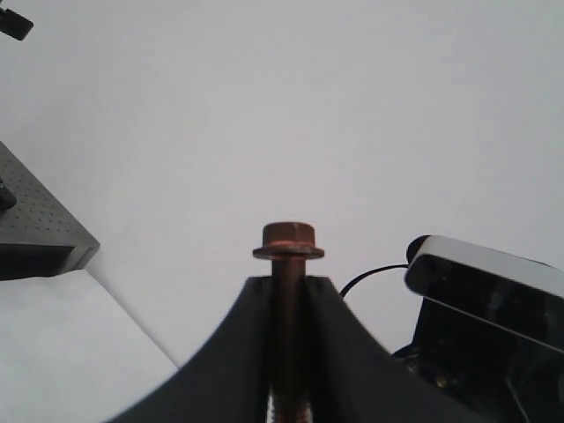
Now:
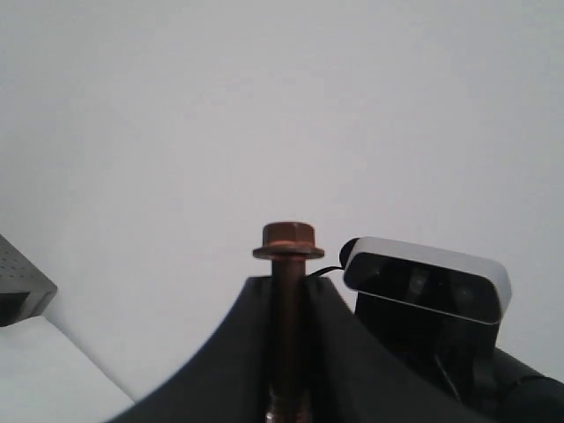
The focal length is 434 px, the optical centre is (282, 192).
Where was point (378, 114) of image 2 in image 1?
[428, 92]
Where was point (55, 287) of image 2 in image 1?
[98, 244]
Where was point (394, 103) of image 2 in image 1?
[446, 82]
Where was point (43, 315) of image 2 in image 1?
[86, 269]
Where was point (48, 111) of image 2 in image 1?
[96, 72]
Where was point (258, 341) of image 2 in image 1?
on the gripper
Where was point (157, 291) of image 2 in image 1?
[194, 254]
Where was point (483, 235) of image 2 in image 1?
[528, 224]
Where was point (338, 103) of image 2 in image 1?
[387, 79]
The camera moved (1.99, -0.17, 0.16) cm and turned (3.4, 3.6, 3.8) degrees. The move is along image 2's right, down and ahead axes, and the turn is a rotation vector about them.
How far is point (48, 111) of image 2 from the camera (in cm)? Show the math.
In image 1: (96, 72)
Lens distortion: small
Corrected for the turn = (96, 72) rotated by (-3.4, -3.6, -3.8) degrees = (59, 110)
Shift in x = 59 - 48 = 11 px
Pixels from centre = 59 - 282 = -223 px
Depth = (focal length * move right - pixels from centre * move ahead) / shift = (434 * 1.99 - (-223) * 0.16) / 11 = (863.66 - (-35.68)) / 11 = 899.34 / 11 = 81.8 cm
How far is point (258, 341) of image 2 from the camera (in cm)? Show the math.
In image 1: it moves with the camera, so can't triangulate
Estimated depth ~ 8.4 cm
